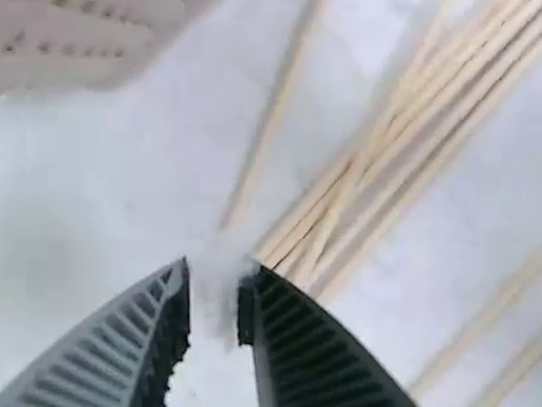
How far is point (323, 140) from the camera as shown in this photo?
222 millimetres

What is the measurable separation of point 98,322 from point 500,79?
0.568 feet

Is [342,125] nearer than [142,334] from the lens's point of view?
No

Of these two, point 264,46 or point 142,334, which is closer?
point 142,334

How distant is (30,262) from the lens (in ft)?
0.78

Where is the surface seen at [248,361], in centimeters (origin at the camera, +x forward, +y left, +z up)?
(25.1, 1.0, -6.9)

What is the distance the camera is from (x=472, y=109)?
21.9 centimetres

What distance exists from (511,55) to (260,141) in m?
0.10

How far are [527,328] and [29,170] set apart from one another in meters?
0.22

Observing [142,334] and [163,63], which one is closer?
[142,334]

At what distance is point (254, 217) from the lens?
0.23m

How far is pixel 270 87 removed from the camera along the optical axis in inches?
8.45

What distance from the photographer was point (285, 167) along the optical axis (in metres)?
0.23

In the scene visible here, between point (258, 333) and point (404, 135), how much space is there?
0.13 m

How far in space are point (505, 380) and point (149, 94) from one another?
0.637 feet

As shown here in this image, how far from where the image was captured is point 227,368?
0.25 m

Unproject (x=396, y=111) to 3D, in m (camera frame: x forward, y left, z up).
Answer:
(0.217, -0.047, 0.035)

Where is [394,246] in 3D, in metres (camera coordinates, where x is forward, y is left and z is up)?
(0.237, -0.050, -0.017)

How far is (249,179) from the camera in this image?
227 millimetres

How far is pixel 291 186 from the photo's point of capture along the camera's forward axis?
22.8 centimetres

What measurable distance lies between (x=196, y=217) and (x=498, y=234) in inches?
4.76
